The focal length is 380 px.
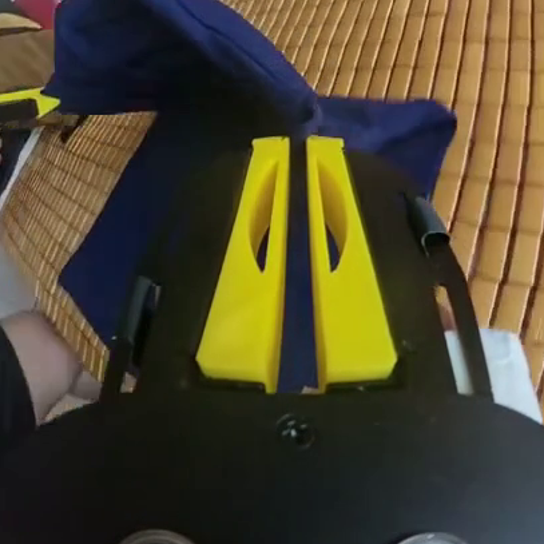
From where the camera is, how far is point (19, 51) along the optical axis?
0.671 meters

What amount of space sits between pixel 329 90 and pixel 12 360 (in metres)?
0.648

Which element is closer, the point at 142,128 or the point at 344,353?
the point at 344,353

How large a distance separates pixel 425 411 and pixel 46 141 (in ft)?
3.477

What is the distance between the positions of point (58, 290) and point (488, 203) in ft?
2.140

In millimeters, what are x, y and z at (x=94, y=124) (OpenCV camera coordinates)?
(-383, -282, 702)

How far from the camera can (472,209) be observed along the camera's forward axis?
0.950 ft

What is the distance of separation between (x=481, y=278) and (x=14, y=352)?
2.236 feet

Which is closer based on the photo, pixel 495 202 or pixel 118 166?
pixel 495 202

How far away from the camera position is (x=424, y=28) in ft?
1.128

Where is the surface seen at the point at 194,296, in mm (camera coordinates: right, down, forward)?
(-16, 5, 77)

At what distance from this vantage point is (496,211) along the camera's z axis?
27.8 centimetres

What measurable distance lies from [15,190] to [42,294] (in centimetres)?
44.4

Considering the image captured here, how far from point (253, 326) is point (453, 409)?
0.038 metres

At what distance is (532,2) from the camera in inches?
10.72

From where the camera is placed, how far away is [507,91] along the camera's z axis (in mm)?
283

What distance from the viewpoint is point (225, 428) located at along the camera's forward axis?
57 millimetres

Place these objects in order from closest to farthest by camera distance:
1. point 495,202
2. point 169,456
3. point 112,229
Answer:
point 169,456
point 495,202
point 112,229

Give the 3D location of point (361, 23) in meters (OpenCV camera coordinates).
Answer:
(0.114, -0.309, 0.394)

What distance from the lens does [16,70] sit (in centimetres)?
68.7

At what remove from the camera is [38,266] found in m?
0.684

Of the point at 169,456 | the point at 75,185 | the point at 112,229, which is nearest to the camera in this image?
the point at 169,456

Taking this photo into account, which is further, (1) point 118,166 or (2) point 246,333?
(1) point 118,166
